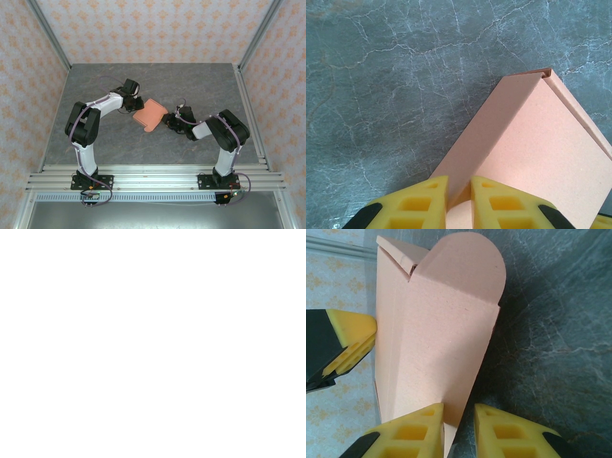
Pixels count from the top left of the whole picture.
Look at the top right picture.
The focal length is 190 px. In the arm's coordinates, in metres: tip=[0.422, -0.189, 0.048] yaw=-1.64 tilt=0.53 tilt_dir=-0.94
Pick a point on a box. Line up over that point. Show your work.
Box: at (535, 143)
Spot straight below the gripper: (459, 184)
Error right in the image: about 0.044 m
Error up in the image: about 0.017 m
Image right, in the arm's axes = (cos(yaw), sin(yaw)) = (cos(-1.64), sin(-1.64)) = (-0.069, -0.998)
Image up, in the arm's axes = (-sin(yaw), cos(yaw)) = (0.998, -0.069)
Move = error right * image right + error up * image up = 0.044 * (-0.069, -0.998) + 0.017 * (0.998, -0.069) = (0.014, -0.045) m
Target = tip + move = (0.422, -0.189) + (0.014, -0.045) = (0.436, -0.234) m
Length of the move = sqrt(0.014^2 + (-0.045)^2) = 0.047 m
Already lined up (within 0.02 m)? 0.047 >= 0.02, so no
